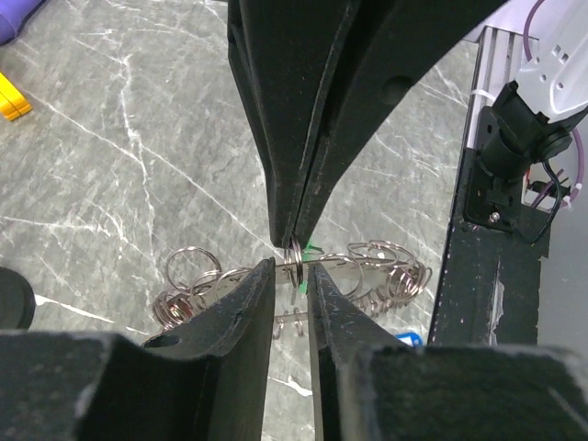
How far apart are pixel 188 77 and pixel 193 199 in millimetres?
206

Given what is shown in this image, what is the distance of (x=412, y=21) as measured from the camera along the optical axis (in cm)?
7.6

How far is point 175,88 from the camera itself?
576 millimetres

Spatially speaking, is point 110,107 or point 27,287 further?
point 110,107

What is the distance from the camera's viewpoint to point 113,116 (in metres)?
0.550

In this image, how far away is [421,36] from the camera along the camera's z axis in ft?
0.263

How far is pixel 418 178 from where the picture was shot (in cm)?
52.8

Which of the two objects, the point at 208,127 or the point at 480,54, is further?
the point at 480,54

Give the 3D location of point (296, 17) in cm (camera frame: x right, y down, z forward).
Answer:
(0.0, -3.9, 7.6)

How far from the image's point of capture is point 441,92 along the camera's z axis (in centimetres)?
60.0

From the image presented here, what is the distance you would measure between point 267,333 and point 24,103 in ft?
1.840

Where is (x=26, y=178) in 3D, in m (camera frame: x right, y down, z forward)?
(-0.333, -0.052, 0.501)

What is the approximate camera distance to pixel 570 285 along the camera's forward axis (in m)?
0.466

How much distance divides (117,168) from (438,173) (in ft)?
1.390

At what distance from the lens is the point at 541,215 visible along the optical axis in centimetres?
50.4

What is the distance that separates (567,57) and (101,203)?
52.0 centimetres

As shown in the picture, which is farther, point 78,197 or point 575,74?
point 78,197

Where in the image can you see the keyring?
(186, 299)
